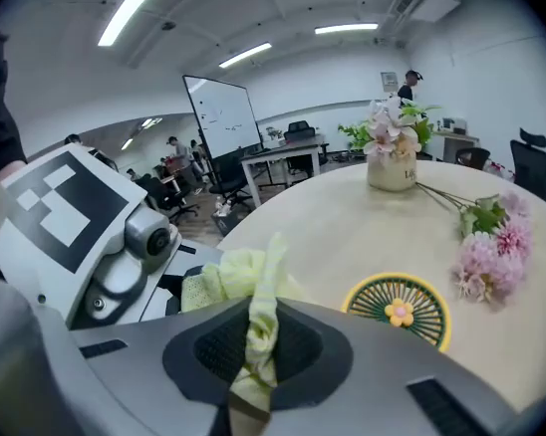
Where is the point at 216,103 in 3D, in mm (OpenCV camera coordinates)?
(-647, -1388, 1479)

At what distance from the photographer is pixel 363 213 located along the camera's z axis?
25.7 centimetres

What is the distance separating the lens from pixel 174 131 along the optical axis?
381.2cm

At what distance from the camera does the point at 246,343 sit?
86mm

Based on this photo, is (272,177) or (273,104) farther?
(273,104)

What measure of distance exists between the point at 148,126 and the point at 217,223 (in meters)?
4.583

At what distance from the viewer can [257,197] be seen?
1820 millimetres

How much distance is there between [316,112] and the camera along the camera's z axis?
3.768m

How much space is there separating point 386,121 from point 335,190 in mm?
192

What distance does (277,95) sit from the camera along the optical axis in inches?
146.88

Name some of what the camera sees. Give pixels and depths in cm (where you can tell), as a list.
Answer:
- fan (398,310)
- counter (339,228): 23.9 cm
- cloth (238,272)

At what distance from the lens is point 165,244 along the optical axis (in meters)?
0.081

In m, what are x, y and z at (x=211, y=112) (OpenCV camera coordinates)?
(-0.670, -1.198, 1.425)

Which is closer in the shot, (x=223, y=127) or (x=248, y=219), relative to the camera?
(x=248, y=219)

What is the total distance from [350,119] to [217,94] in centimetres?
375.1

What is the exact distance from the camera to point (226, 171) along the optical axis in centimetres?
179.5

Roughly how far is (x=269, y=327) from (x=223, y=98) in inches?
89.80
